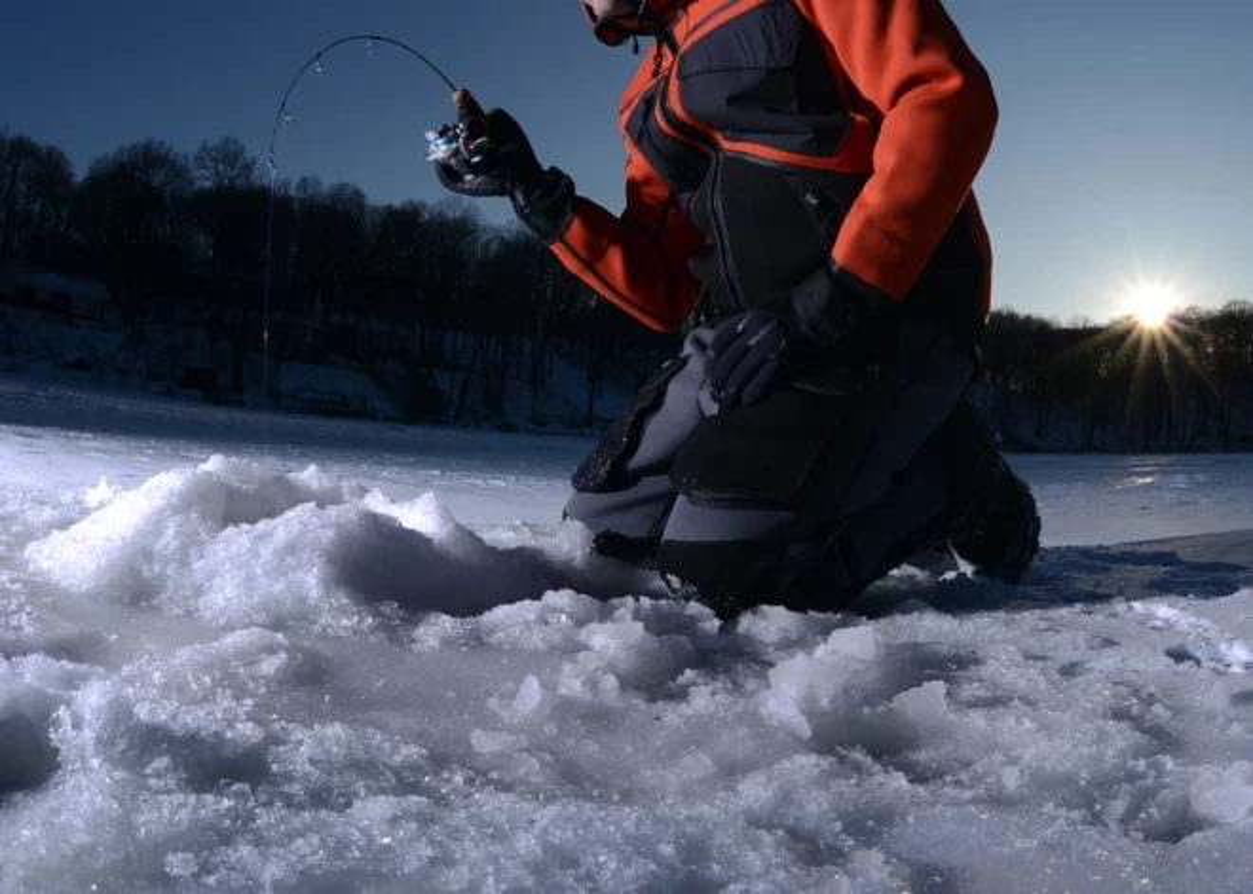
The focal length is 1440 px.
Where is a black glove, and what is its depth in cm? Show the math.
Position in the image: (798, 336)
Edges: (710, 378), (885, 295)
Span in pixels = √((885 - 710)² + (378 - 295)²) = 194 px
True span ≈ 24.7 cm
Depth = focal length × true span / span in pixels = 1440 × 24.7 / 194 = 183.3 cm
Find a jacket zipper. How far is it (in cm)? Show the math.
Position in the image: (712, 185)
Edges: (669, 74), (743, 306)
Span in pixels = √((743 - 669)² + (306 - 74)²) = 244 px
True span ≈ 35.1 cm
Depth = focal length × true span / span in pixels = 1440 × 35.1 / 244 = 207.1 cm
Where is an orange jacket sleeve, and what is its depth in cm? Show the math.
Position in the image: (636, 251)
Edges: (627, 143), (674, 329)
Span in pixels = √((674 - 627)² + (329 - 143)²) = 192 px
True span ≈ 31.4 cm
Depth = focal length × true span / span in pixels = 1440 × 31.4 / 192 = 235.5 cm
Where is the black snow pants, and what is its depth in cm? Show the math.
Position in the image: (786, 475)
Edges: (570, 517), (969, 437)
Span in pixels = √((969 - 570)² + (517 - 437)²) = 407 px
True span ≈ 53.1 cm
Depth = focal length × true span / span in pixels = 1440 × 53.1 / 407 = 187.9 cm
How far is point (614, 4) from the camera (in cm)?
211.6
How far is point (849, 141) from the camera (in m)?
1.897
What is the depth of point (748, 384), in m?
1.847
